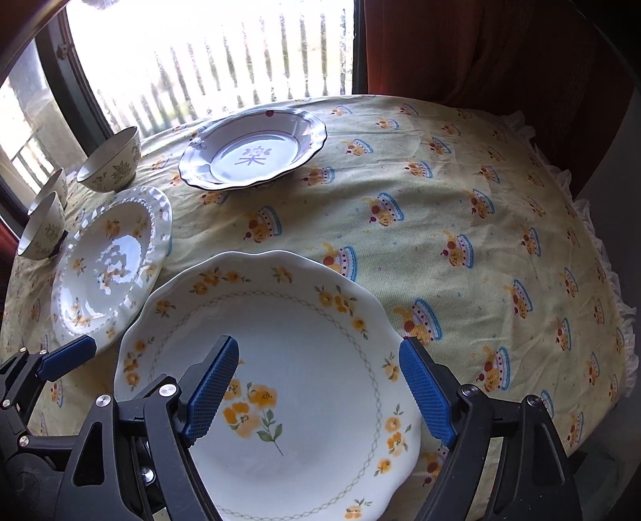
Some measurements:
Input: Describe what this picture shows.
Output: A gripper with blue-padded jaws reaches over a patterned tablecloth holding floral plates and a few small bowls, beside a bright window.
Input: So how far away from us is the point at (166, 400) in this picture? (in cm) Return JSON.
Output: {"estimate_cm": 6.3}
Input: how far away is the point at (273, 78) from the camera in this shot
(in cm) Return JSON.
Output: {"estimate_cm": 146.7}
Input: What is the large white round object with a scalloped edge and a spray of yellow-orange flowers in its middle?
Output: A plate
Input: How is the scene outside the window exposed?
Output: It is overexposed and washed out
